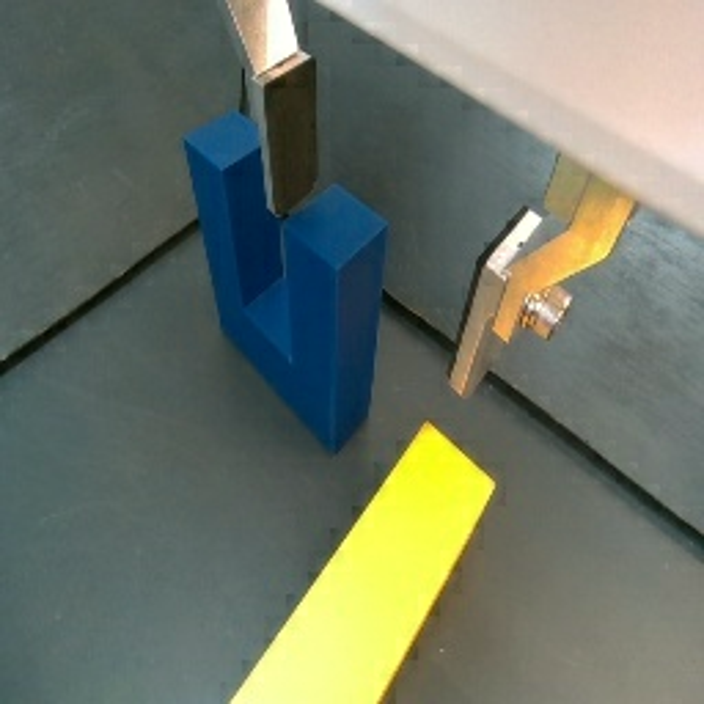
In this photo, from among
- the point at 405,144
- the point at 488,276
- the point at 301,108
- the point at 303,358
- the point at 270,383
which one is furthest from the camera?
the point at 405,144

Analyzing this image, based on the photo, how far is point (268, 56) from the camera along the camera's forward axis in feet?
0.45

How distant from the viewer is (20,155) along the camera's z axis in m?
0.25

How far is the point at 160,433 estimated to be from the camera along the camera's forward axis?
23.6cm

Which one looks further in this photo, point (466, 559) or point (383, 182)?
point (383, 182)

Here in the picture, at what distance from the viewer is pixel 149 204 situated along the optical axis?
30.1 centimetres

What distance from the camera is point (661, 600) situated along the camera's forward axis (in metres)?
0.20

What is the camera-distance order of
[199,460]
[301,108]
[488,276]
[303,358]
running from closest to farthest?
[488,276]
[301,108]
[303,358]
[199,460]

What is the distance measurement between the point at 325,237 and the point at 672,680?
0.20 m

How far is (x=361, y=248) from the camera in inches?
6.47

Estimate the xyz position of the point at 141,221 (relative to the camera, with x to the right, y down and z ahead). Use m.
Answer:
(-0.141, -0.070, 0.298)

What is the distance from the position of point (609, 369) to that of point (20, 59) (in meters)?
0.36

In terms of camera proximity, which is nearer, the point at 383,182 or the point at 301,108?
the point at 301,108

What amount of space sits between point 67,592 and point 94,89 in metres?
0.23

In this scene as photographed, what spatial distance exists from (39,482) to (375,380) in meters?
0.18

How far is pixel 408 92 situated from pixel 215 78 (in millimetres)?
156

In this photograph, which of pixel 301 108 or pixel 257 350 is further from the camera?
pixel 257 350

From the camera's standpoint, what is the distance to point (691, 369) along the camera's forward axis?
0.702ft

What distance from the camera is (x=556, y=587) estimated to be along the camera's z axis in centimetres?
20.3

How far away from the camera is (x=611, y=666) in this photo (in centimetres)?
18.7

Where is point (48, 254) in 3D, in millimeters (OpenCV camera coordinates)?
(-182, -47, 263)

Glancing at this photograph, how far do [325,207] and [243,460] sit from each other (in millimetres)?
113

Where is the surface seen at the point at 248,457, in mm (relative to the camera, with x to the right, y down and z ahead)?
(-51, 41, 231)
